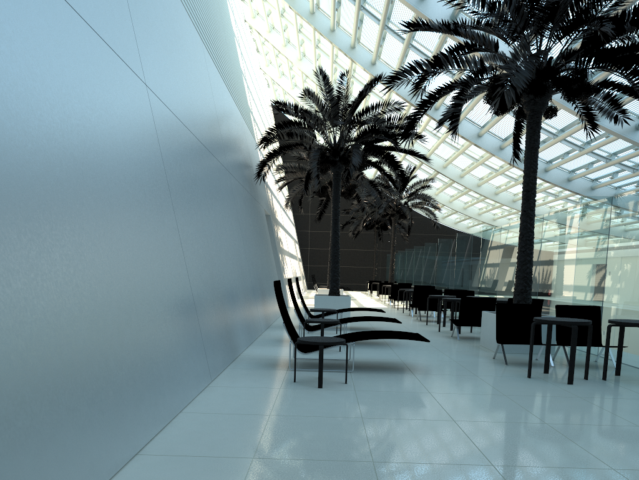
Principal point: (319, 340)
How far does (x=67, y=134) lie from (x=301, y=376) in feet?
12.7

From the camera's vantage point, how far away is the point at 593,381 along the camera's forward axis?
6.92 m

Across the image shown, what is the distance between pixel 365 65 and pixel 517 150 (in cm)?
1112

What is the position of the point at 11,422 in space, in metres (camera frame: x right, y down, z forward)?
(-1.38, 0.36, 2.43)

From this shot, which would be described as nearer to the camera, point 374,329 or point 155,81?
point 155,81

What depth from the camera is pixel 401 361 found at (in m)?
8.08

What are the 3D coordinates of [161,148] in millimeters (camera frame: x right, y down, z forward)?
(-1728, -2105, 5945)

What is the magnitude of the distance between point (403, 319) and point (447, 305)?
1.96 metres

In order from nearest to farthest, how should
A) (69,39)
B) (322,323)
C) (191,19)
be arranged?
(69,39) < (322,323) < (191,19)

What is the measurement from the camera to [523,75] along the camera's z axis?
7694 millimetres

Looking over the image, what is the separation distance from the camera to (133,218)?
4.60 metres

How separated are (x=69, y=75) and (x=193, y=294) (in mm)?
2678

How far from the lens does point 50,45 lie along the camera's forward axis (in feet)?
11.8

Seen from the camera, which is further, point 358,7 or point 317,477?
point 358,7

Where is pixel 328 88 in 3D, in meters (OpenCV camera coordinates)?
(0.23, -6.34, 13.65)

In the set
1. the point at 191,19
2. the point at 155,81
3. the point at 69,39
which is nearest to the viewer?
the point at 69,39

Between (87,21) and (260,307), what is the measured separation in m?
7.54

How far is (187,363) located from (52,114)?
2.58 metres

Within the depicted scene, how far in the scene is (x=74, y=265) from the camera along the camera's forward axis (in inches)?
132

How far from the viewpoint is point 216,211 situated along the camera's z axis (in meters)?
8.56

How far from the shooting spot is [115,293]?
3905 millimetres

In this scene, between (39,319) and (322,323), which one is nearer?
(39,319)

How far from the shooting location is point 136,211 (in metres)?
4.72
